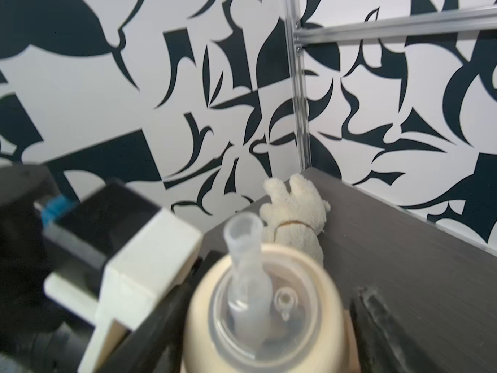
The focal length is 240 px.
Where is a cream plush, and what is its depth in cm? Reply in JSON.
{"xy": [293, 215], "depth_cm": 52.2}
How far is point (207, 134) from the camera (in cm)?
65.6
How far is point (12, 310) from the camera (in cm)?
13.6
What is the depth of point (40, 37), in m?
0.42
